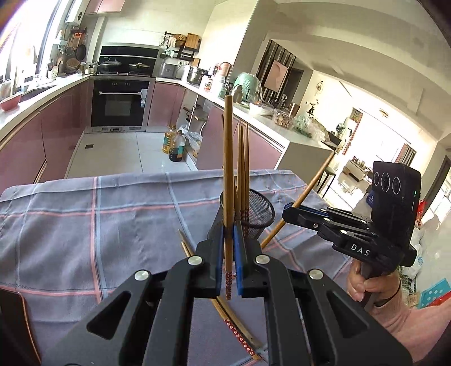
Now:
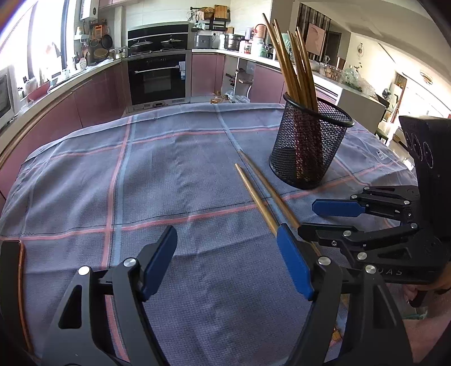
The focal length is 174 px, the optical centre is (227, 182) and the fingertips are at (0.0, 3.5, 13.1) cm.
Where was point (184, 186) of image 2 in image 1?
[145, 261]
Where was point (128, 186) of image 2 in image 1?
[105, 257]
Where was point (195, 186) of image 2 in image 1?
[153, 261]
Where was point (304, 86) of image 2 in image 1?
[241, 187]
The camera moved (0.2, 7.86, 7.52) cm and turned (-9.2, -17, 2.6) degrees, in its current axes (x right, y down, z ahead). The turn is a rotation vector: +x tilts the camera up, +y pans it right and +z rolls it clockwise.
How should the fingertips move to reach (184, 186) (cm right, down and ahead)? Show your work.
Match in image 1: (145, 261)
Lens distortion: too large to triangulate
Depth by eye ≈ 18.5 cm
Right of the camera = (x - centre x) × depth / focal length = (184 - 227) × 18.5 / 174 = -4.6 cm
Down from the camera = (y - centre y) × depth / focal length = (186 - 182) × 18.5 / 174 = 0.4 cm
From the fingertips = (right, down, depth) - fingertips = (-4.6, 0.4, 18.5) - (0.0, 3.5, 13.1) = (-4.6, -3.1, 5.4) cm
Between the fingers? no
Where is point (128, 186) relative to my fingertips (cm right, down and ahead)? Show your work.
Match in image 1: (105, 257)
Lens distortion: too large to triangulate
Depth by eye ≈ 17.5 cm
Right of the camera ≈ -11.2 cm
Down from the camera ≈ 0.5 cm
From the fingertips = (right, down, depth) - fingertips = (-11.2, 0.5, 17.5) - (0.0, 3.5, 13.1) = (-11.2, -3.0, 4.4) cm
Between the fingers? no
